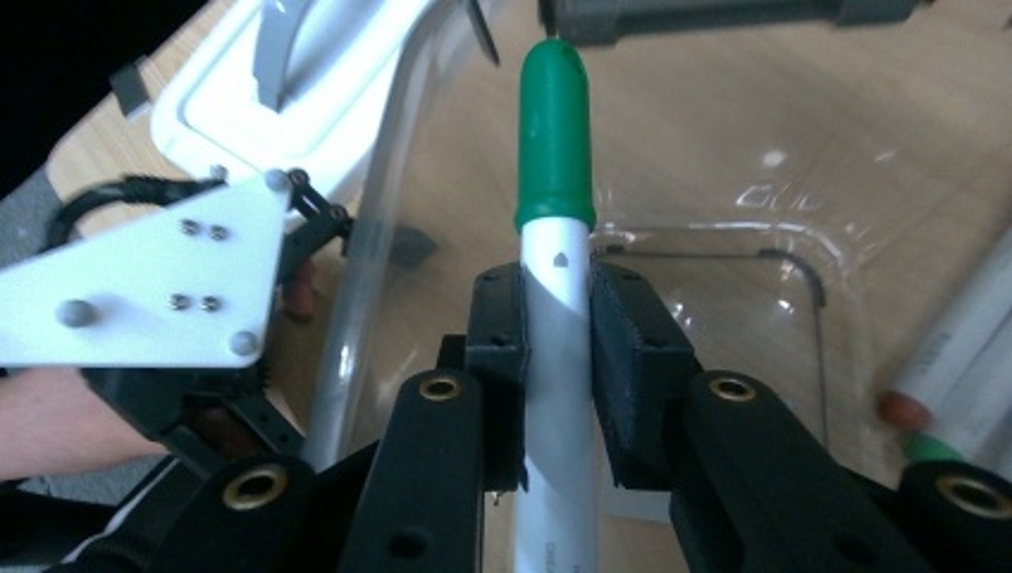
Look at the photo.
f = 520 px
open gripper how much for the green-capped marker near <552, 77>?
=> Looks like 16 mm.
